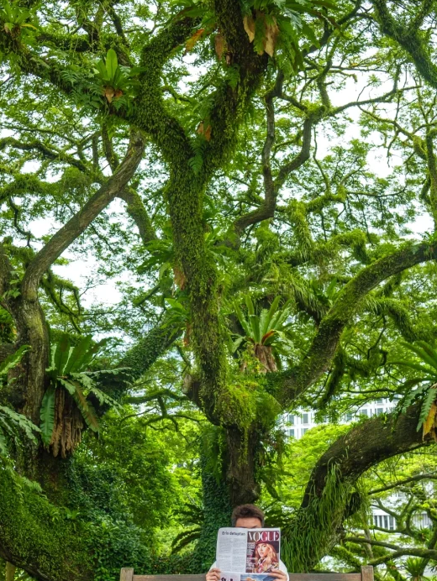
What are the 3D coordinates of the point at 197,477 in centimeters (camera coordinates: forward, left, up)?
(1840, 41, -378)

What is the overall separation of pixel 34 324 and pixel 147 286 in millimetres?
4543

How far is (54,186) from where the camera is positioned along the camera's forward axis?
13.1 metres

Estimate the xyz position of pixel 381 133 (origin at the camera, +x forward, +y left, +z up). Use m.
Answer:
(13.93, -2.70, 2.58)

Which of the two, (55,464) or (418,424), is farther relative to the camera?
(55,464)

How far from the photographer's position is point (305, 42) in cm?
1135

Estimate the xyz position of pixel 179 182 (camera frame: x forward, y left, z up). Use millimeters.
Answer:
(8169, 374, 1033)

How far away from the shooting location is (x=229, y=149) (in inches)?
310

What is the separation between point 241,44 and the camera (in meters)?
6.96

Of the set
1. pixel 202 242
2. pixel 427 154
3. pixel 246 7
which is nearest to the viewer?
pixel 246 7

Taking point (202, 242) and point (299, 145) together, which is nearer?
point (202, 242)

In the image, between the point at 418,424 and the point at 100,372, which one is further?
the point at 100,372

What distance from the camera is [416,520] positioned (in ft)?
64.4

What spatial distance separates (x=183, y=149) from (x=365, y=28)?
544 centimetres

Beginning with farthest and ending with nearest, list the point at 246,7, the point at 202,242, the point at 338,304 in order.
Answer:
the point at 338,304 > the point at 202,242 > the point at 246,7

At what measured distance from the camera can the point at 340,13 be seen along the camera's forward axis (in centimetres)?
1172

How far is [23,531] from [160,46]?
507 centimetres

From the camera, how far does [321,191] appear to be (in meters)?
14.5

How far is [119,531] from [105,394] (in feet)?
5.32

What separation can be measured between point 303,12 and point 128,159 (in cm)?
471

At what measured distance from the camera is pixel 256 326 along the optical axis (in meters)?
10.8

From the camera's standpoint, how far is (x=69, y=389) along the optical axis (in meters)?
10.6

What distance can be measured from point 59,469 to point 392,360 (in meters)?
4.59
